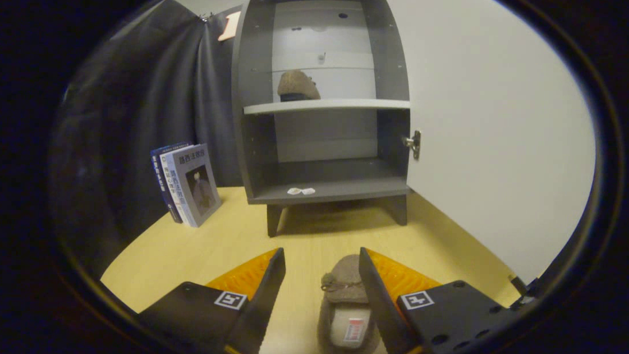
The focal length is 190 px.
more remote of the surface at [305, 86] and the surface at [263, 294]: the surface at [305, 86]
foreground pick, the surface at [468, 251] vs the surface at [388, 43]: the surface at [468, 251]
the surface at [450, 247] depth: 0.327 meters
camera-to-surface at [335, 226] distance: 0.480 meters
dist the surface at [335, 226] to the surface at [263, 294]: 0.416 meters
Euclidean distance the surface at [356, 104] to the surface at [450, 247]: 0.419 meters
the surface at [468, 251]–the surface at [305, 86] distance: 0.554 meters
